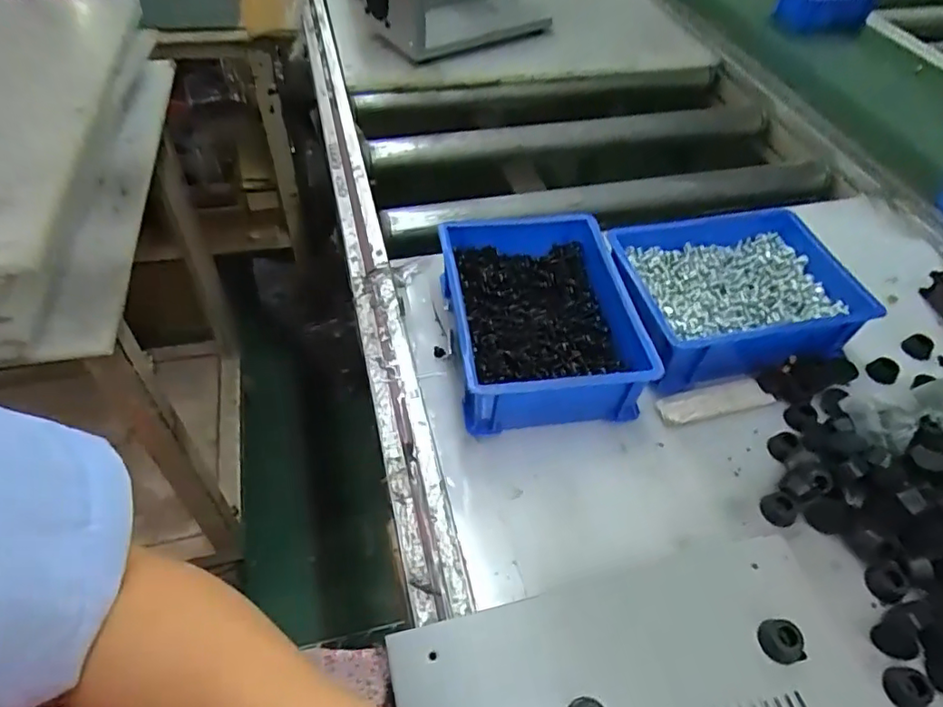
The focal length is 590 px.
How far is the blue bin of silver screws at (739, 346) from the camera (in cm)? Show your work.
Edges: (608, 233), (884, 312)
Physical size ≈ 26.0 cm
Apparent size = sqrt((884 - 608)^2 + (312 - 233)^2) = 287 px
Depth = focal length * physical size / apparent size = 590 * 26.0 / 287 = 53.4 cm
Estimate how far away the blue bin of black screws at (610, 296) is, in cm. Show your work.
Edges: (542, 217), (563, 423)
Physical size ≈ 17.8 cm
Apparent size = sqrt((563 - 542)^2 + (423 - 217)^2) = 207 px
Depth = focal length * physical size / apparent size = 590 * 17.8 / 207 = 50.7 cm
